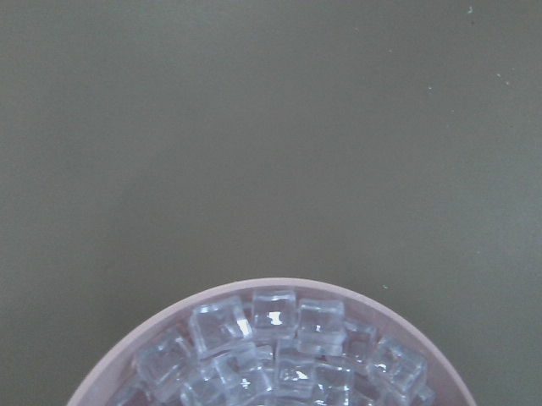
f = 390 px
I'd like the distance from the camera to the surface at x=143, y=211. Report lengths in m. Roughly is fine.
0.27 m

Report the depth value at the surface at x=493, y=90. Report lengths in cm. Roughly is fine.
32 cm

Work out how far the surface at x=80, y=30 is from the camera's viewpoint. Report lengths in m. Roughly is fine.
0.28 m

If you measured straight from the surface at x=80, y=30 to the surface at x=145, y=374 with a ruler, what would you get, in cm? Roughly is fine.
24 cm

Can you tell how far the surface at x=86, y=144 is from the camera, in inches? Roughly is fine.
11 in

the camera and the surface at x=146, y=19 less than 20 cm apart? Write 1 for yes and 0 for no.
0

